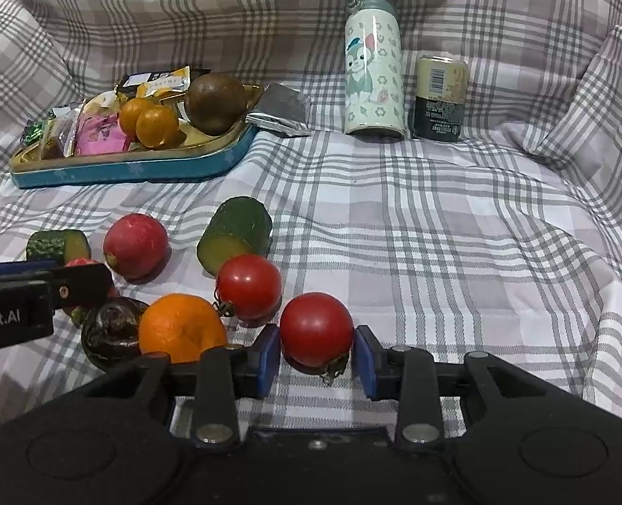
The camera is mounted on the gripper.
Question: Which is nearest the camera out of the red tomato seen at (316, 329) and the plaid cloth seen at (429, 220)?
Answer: The red tomato is closer.

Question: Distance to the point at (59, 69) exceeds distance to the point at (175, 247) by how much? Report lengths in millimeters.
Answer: Roughly 154 millimetres farther from the camera.

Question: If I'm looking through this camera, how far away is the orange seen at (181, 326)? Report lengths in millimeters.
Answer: It's about 141 millimetres away.

